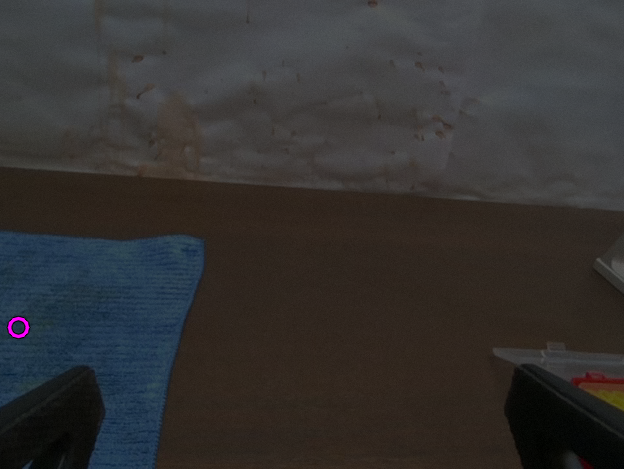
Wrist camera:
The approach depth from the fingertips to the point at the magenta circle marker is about 170 millimeters.
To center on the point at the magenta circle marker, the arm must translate left.
